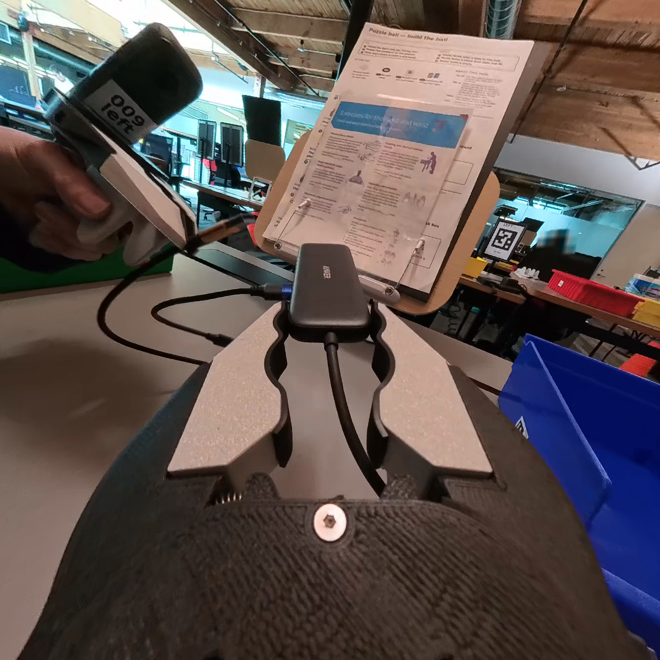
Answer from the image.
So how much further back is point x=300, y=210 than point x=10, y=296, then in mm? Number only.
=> 137
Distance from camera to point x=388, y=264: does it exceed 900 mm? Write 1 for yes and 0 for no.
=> 0
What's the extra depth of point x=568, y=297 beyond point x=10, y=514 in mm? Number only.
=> 1307
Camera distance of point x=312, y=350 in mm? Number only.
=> 392
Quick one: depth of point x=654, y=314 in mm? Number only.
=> 1314
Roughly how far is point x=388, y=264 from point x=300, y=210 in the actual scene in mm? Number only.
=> 176
